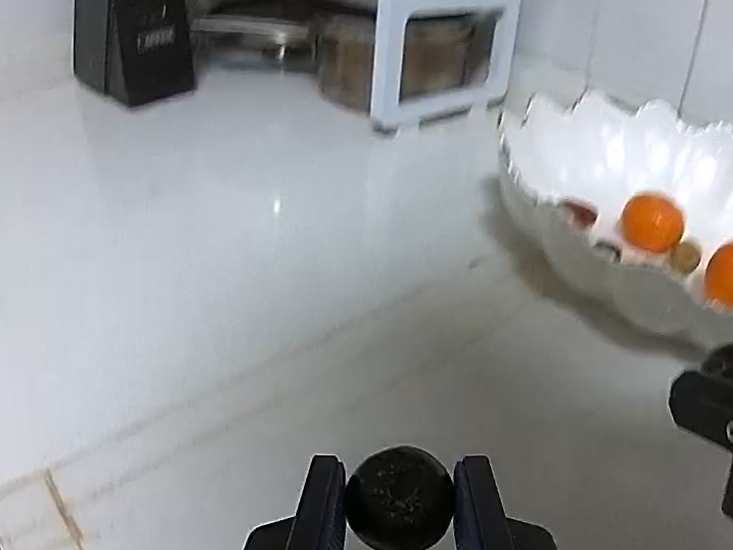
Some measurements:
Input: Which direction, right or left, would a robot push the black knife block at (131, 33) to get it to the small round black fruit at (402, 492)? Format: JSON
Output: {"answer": "right"}
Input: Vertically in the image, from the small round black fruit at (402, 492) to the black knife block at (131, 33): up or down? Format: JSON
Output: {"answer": "up"}
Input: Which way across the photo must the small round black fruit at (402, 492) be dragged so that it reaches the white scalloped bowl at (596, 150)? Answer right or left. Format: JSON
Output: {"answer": "right"}
